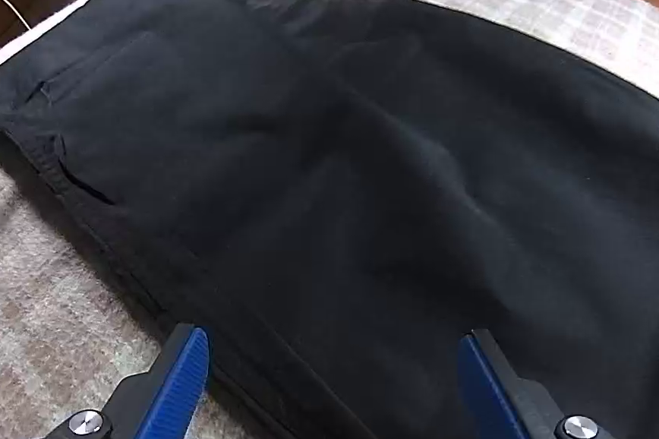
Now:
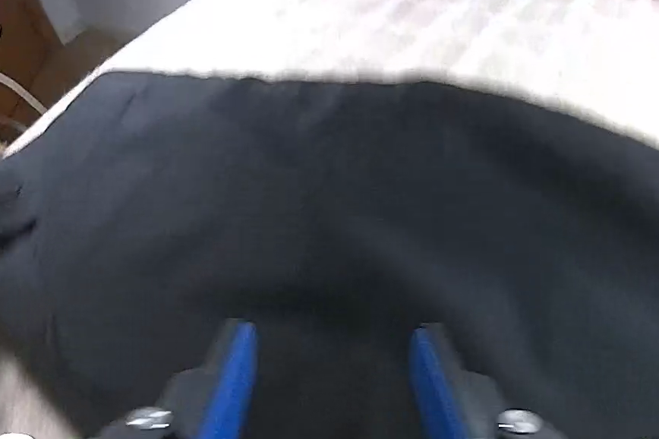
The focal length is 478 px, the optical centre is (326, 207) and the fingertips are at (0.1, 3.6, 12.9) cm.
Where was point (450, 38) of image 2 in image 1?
out of view
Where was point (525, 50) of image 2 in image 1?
[483, 5]
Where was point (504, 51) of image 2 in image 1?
[464, 3]
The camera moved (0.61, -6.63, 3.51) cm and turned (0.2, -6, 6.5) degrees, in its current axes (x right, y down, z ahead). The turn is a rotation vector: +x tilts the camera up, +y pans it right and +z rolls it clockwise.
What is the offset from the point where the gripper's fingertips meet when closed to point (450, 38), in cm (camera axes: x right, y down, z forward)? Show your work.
Same point in image 1: out of view, so can't triangulate
Depth ≈ 29.0 cm
Right of the camera ≈ 8.1 cm
Down from the camera ≈ -11.0 cm
Offset = (right, down, depth) − fingertips = (8.1, -11.0, 29.0) − (0.1, 3.6, 12.9) = (8.0, -14.6, 16.1) cm
Would closing now pinch that exact spot? no
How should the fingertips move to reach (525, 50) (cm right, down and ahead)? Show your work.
Same point in image 1: (483, 5)
Lens distortion: too large to triangulate
Depth ≈ 27.0 cm
Right of the camera ≈ 12.5 cm
Down from the camera ≈ -9.8 cm
Offset = (right, down, depth) − fingertips = (12.5, -9.8, 27.0) − (0.1, 3.6, 12.9) = (12.4, -13.4, 14.1) cm
Would closing now pinch that exact spot? no
